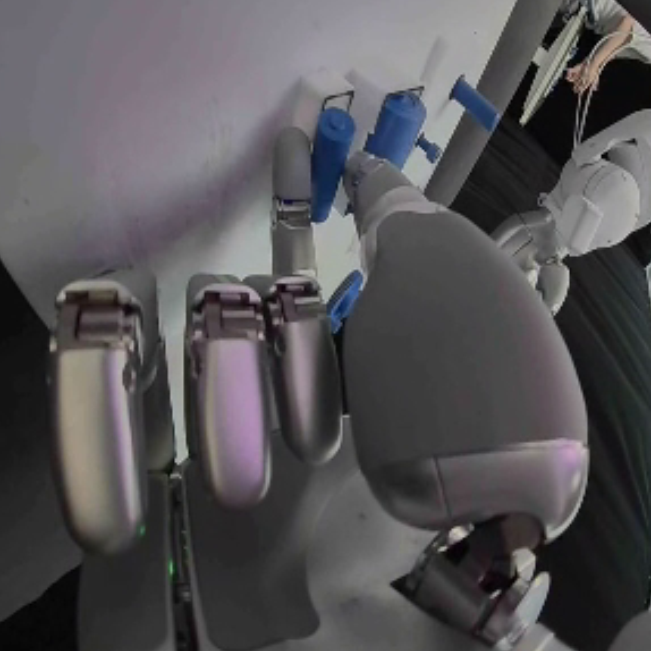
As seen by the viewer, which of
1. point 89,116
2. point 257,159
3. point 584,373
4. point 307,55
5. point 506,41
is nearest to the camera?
point 89,116

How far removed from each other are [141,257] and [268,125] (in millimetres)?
65

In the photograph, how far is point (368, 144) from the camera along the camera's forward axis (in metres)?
0.14

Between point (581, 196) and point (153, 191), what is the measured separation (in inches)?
16.31

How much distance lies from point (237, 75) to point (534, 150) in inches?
92.64

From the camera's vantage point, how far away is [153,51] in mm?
58

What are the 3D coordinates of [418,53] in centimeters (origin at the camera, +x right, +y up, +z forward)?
(5.6, 12.8, 14.5)

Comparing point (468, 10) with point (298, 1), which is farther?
point (468, 10)

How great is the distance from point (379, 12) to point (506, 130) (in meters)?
2.19

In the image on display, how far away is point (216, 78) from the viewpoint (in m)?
0.08

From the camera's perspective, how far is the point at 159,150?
0.266 ft

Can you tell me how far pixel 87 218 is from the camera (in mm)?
76

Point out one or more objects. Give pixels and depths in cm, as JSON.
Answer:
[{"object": "board", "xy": [144, 21], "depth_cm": 5.1}]

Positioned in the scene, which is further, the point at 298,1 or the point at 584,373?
the point at 584,373

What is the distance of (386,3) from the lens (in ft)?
0.33

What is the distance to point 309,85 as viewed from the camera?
4.06 inches

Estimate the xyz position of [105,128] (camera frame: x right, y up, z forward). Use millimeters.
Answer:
(-61, 39, 63)

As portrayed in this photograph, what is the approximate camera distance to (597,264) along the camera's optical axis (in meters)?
1.41
